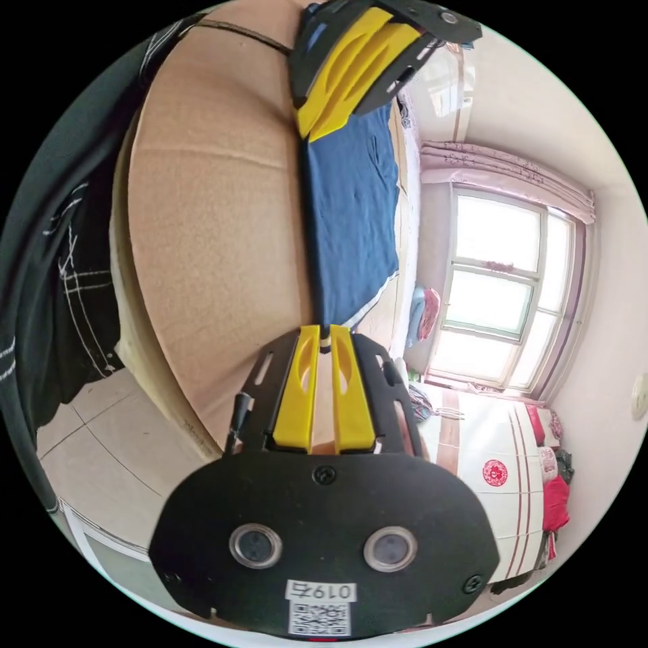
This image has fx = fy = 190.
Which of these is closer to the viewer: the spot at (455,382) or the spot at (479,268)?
spot at (479,268)

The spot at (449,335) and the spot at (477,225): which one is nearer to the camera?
spot at (477,225)

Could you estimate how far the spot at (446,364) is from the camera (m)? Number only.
4.81

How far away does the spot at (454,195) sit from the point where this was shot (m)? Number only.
3.22

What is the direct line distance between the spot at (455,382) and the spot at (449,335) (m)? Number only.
1.42

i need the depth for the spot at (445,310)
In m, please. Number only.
4.21

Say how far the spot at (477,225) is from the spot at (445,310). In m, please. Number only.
2.26

